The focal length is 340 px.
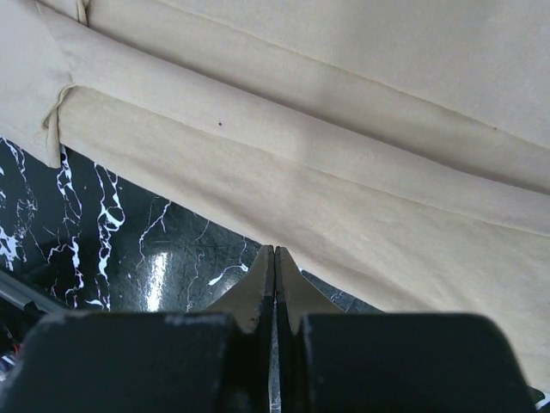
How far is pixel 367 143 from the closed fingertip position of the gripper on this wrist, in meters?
0.085

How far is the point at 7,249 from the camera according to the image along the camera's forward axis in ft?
1.171

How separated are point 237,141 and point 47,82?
0.497 feet

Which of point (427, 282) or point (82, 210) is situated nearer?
point (427, 282)

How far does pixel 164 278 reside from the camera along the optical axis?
286mm

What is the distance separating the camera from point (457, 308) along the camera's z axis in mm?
204

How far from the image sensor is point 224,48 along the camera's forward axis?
19.8cm

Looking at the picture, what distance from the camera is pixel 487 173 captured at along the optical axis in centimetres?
17.4

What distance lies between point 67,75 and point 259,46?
0.472 ft

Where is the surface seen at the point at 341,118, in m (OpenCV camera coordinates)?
(0.036, -0.052, 0.189)

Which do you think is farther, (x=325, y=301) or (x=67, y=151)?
(x=67, y=151)

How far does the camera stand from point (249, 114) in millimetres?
204

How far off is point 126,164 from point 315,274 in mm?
161

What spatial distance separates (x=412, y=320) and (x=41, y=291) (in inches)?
17.00

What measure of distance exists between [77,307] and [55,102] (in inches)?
8.37

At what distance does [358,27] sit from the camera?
17.0 cm

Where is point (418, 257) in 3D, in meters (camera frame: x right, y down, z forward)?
(0.084, 0.028, 0.201)

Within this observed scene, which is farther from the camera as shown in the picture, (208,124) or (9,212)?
(9,212)

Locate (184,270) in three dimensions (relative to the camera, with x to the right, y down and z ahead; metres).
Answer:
(-0.077, 0.049, 0.275)

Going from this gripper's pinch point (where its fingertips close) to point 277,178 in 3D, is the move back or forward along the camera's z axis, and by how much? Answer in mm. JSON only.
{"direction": "forward", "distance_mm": 66}

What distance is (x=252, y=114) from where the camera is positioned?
0.670 ft

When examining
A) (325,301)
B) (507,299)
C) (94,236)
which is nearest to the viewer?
(325,301)

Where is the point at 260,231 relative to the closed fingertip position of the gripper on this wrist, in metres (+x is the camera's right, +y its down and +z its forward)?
(-0.010, -0.004, 0.084)

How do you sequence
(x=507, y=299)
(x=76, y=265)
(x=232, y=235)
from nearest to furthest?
(x=507, y=299) < (x=232, y=235) < (x=76, y=265)

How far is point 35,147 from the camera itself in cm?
27.4

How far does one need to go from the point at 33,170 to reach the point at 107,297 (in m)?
0.134

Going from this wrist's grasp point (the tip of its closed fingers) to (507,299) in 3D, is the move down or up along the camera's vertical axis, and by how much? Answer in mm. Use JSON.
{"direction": "down", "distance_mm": 32}
